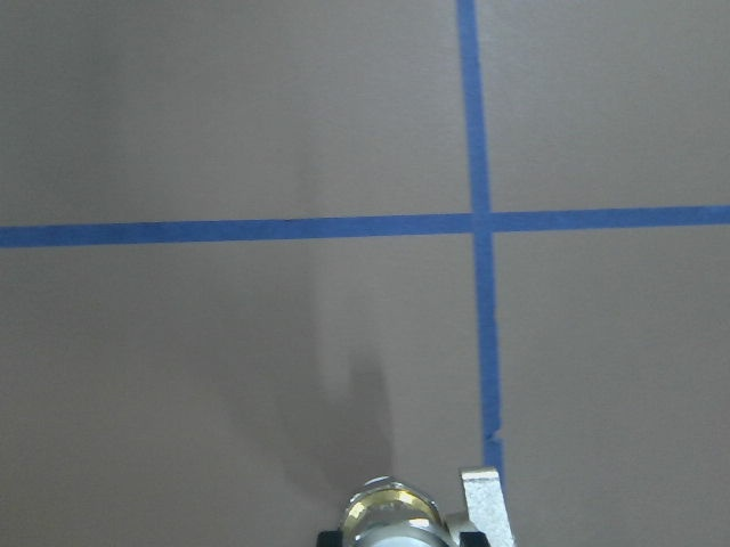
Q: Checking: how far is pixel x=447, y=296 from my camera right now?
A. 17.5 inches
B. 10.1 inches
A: B
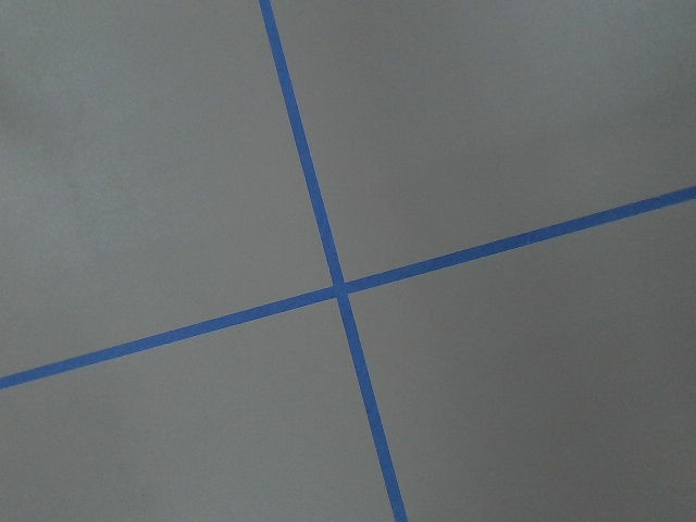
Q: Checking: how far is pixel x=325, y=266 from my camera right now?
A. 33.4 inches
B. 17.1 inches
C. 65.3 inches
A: B
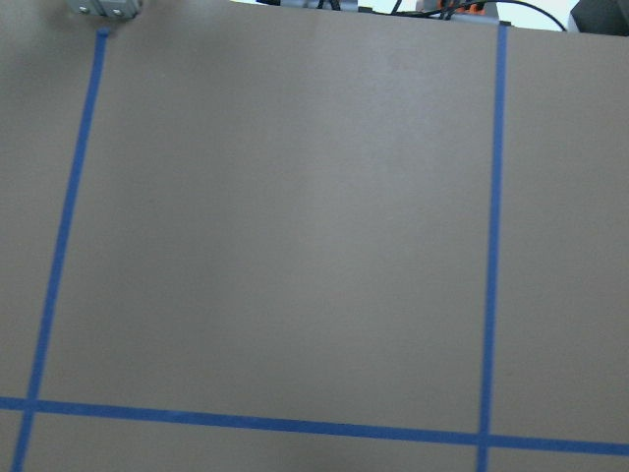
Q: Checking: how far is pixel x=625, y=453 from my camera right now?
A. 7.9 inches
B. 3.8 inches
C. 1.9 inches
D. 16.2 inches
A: D
